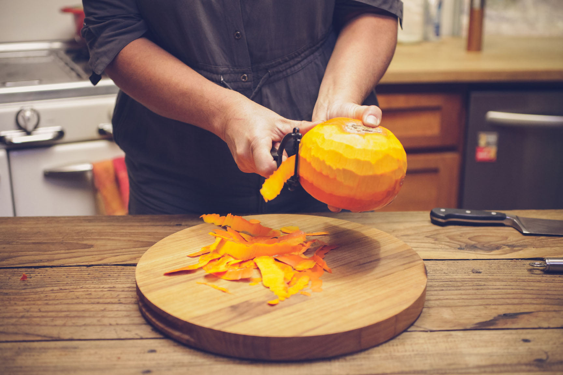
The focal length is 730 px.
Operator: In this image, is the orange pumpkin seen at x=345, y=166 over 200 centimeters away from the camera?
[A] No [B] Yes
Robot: [A]
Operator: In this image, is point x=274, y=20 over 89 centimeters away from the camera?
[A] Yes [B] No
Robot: [A]
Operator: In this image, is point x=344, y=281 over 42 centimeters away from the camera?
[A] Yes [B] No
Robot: [A]
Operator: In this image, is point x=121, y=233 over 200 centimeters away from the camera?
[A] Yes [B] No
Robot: [B]
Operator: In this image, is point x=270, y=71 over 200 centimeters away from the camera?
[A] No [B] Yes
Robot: [A]
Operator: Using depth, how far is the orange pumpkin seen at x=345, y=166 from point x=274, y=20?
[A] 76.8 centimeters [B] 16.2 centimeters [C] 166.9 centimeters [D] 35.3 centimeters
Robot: [D]
